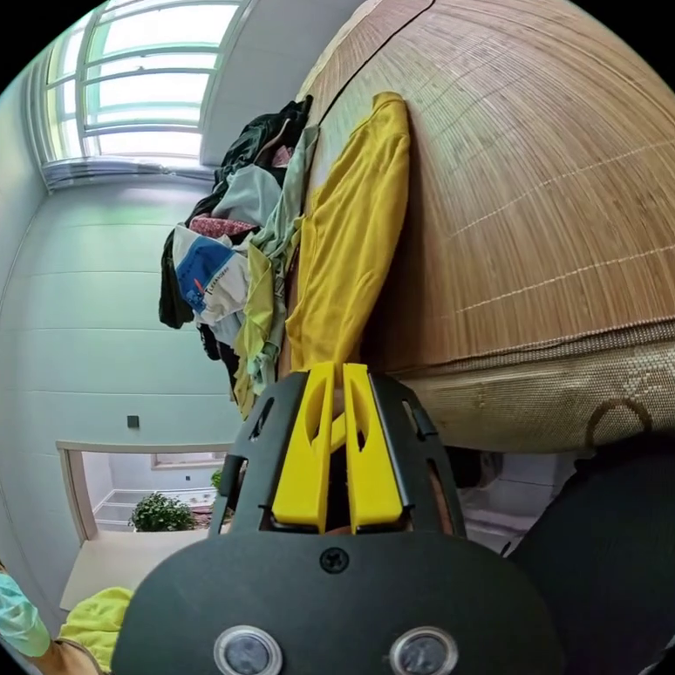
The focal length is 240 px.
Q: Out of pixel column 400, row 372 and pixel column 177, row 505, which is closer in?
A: pixel column 400, row 372
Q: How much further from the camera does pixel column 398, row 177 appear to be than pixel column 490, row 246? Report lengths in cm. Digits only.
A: 8.6
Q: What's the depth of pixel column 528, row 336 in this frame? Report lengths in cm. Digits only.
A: 14.5
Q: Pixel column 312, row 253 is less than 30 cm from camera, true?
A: no
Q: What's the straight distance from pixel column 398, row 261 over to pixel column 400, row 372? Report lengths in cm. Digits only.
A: 13.4
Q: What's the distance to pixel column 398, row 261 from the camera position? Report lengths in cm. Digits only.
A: 28.6
